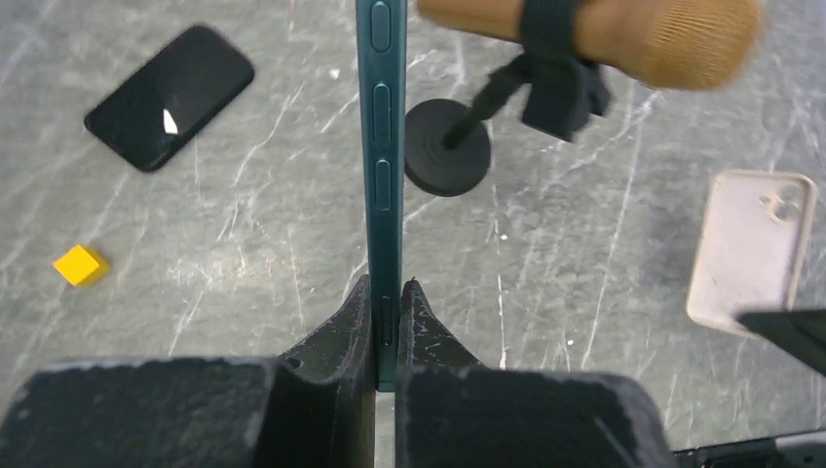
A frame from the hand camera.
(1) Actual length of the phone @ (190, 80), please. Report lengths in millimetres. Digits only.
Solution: 150
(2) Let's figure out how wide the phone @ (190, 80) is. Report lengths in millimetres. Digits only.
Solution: 78
